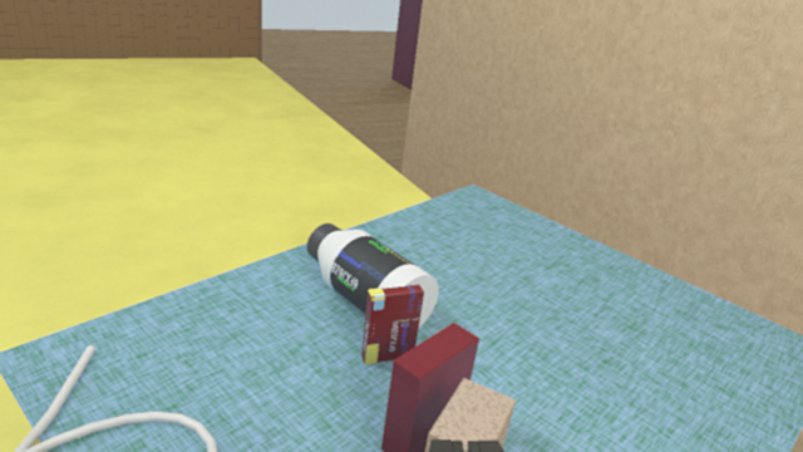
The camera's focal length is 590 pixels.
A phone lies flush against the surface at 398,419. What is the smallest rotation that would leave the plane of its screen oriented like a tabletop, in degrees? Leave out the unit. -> 90
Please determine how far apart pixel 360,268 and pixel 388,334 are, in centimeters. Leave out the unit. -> 5.3
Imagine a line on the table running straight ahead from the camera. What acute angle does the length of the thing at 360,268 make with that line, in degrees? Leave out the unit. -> 46
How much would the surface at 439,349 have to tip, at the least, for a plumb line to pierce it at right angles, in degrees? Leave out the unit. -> 0
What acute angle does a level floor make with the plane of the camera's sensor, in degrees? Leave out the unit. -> 62
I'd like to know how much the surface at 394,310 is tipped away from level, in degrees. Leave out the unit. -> 90
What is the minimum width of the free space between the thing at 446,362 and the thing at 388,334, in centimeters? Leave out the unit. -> 4.3
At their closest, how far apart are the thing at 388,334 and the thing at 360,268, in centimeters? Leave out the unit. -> 0.6
